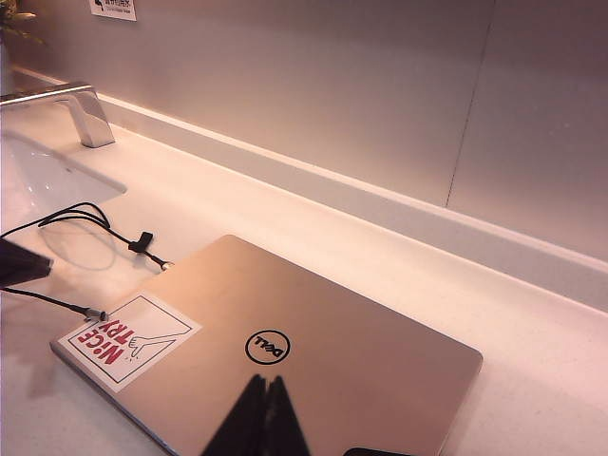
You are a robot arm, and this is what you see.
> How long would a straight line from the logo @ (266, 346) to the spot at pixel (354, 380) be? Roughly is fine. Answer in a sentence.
As the crow flies, the logo @ (266, 346) to the spot at pixel (354, 380) is 84 millimeters.
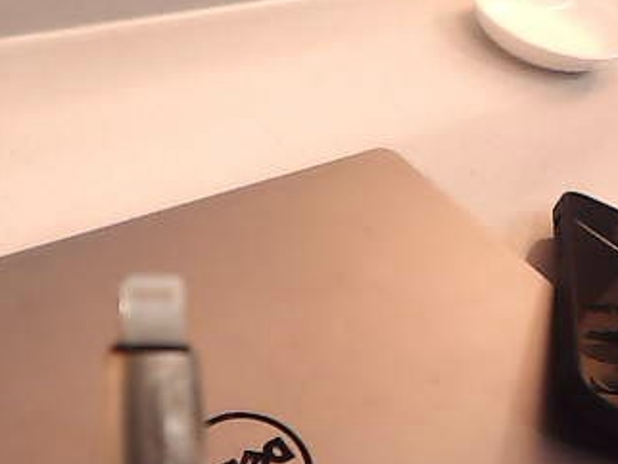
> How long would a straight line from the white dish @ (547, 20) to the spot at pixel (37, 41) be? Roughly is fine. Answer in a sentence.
As the crow flies, the white dish @ (547, 20) to the spot at pixel (37, 41) is 328 millimeters.
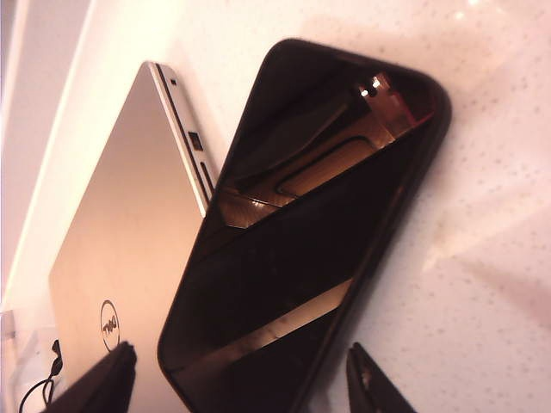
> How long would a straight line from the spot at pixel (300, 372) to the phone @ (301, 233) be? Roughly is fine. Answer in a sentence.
As the crow flies, the spot at pixel (300, 372) to the phone @ (301, 233) is 51 millimeters.
